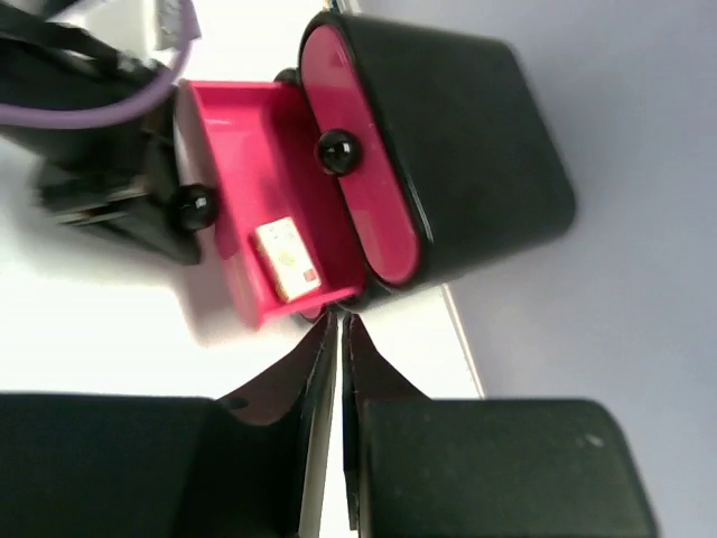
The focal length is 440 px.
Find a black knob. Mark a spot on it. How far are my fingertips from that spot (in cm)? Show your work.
Where the fingertips would meet: at (340, 324), depth ~ 14.9 cm
Black knob: at (340, 148), depth ~ 27.6 cm
Forward = object depth - fingertip depth = 27.6 - 14.9 = 12.7 cm
Right of the fingertips ~ -0.6 cm
Down from the fingertips ~ -9.6 cm
Straight-line distance = sqrt(forward**2 + right**2 + down**2) = sqrt(12.7**2 + (-0.6)**2 + (-9.6)**2) = 15.9 cm
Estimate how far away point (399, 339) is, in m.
0.459
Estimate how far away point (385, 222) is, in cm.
27.8
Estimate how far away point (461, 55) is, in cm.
33.7
